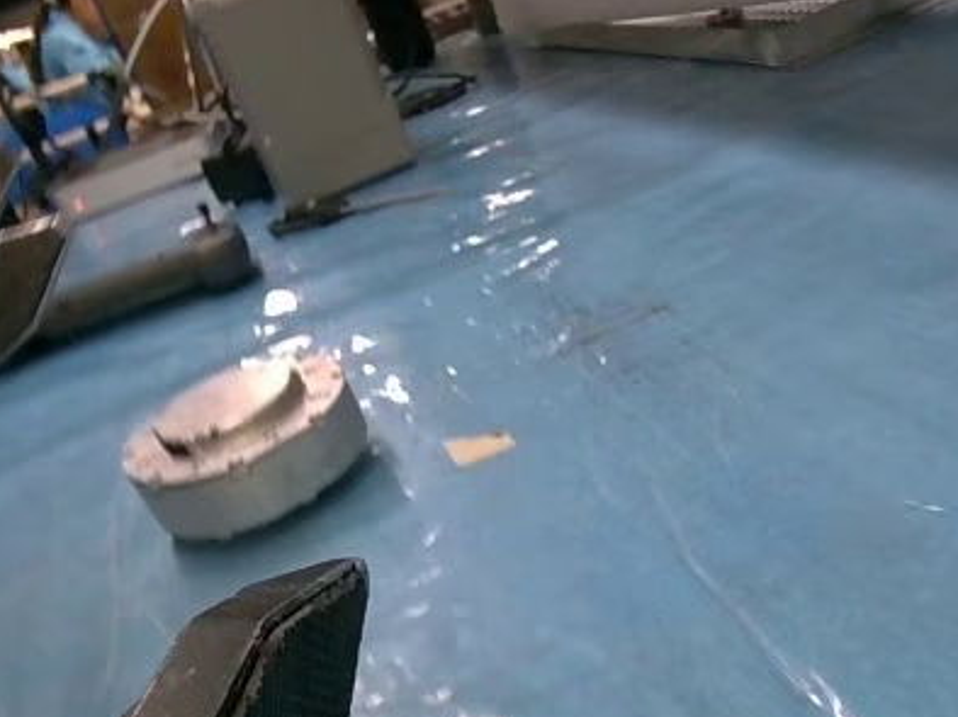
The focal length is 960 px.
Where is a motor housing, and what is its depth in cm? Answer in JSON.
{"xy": [246, 443], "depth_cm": 33.1}
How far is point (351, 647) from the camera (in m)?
0.099
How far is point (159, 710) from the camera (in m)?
0.070
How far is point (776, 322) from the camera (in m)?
0.361
